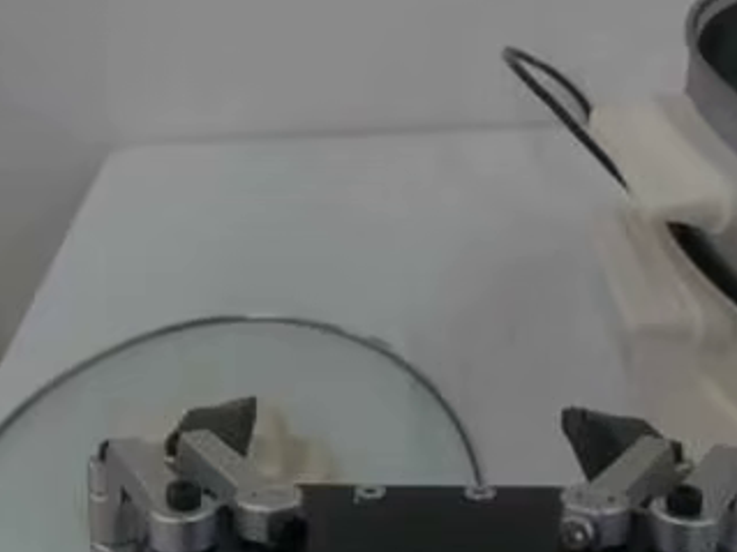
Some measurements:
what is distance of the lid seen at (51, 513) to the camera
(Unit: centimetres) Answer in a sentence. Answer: From the lens, the lid seen at (51, 513) is about 39.8cm away.
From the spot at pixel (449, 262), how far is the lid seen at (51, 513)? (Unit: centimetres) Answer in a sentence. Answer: Between the spot at pixel (449, 262) and the lid seen at (51, 513), the distance is 30.7cm.
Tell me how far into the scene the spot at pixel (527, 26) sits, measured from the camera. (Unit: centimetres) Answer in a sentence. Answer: Measured from the camera, the spot at pixel (527, 26) is 65.0cm away.
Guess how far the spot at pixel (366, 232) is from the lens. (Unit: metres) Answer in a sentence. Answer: The spot at pixel (366, 232) has a depth from the camera of 0.591m.
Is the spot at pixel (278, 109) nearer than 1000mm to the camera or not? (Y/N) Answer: Y
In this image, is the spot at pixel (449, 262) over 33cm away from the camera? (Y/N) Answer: Y
